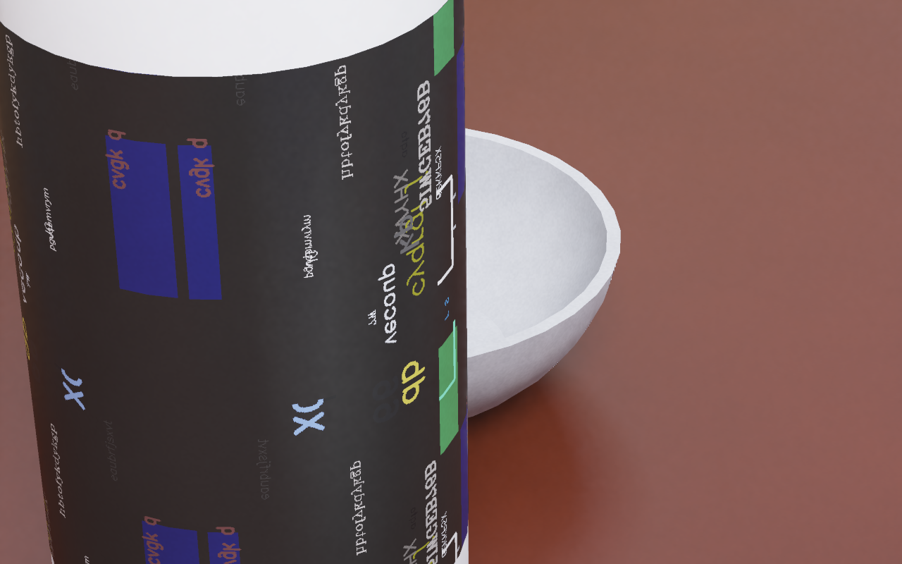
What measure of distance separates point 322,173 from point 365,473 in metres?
0.059

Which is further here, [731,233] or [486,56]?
[486,56]

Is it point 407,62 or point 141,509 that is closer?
point 407,62

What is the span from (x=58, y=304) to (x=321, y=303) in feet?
0.144

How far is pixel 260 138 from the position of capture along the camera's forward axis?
37.6cm

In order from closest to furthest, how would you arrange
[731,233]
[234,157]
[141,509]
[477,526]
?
[234,157], [141,509], [477,526], [731,233]

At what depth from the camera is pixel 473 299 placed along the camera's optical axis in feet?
1.926

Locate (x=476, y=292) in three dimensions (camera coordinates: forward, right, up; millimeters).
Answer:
(588, 6, -2)

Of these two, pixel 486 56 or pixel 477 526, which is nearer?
pixel 477 526

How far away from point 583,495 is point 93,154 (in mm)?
182

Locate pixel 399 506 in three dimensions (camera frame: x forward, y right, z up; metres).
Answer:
(0.424, -0.009, -0.038)

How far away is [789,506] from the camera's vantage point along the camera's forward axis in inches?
20.75

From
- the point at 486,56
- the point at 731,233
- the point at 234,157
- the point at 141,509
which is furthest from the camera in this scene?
the point at 486,56

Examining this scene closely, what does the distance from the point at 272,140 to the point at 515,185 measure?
216 mm

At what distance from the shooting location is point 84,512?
42.6 cm

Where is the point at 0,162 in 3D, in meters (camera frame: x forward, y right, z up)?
(0.655, -0.117, 0.031)

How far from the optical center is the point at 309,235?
1.269ft

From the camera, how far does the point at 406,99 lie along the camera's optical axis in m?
0.387

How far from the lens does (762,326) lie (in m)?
0.585

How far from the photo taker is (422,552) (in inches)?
17.11

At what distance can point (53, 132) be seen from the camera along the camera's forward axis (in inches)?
15.14

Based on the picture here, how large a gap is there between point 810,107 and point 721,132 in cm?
2.8

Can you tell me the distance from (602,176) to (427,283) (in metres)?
0.242
